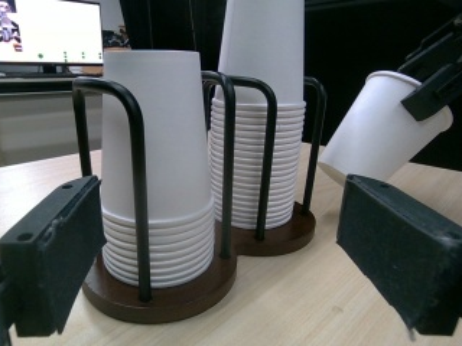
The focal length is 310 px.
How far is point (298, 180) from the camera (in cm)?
40.1
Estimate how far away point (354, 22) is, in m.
0.69
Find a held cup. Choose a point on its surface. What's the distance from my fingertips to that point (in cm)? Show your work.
Where the fingertips would meet: pixel (217, 194), depth: about 11.4 cm
Held cup: pixel (381, 130), depth: about 25.2 cm
Forward = object depth - fingertip depth = 25.2 - 11.4 = 13.8 cm
Right of the fingertips: about 14.5 cm
Down from the fingertips: about -4.2 cm
Total distance = sqrt(forward^2 + right^2 + down^2) = sqrt(13.8^2 + 14.5^2 + (-4.2)^2) = 20.5 cm
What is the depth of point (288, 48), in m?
0.22
